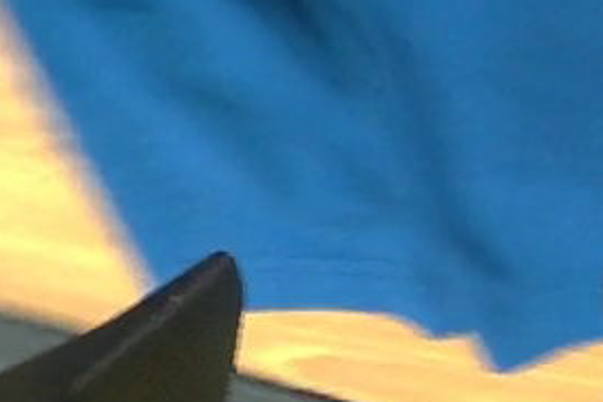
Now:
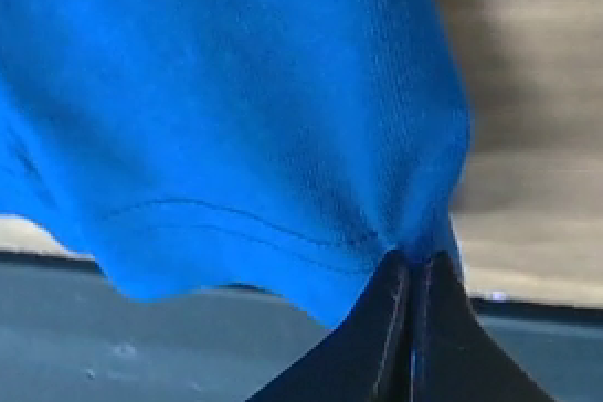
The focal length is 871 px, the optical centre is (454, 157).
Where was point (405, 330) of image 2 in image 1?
on the gripper
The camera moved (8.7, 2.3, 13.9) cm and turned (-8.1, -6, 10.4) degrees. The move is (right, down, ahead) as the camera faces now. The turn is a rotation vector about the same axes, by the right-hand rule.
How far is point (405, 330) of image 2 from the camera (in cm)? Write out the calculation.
In image 1: it moves with the camera, so can't triangulate
Depth ≈ 11.0 cm
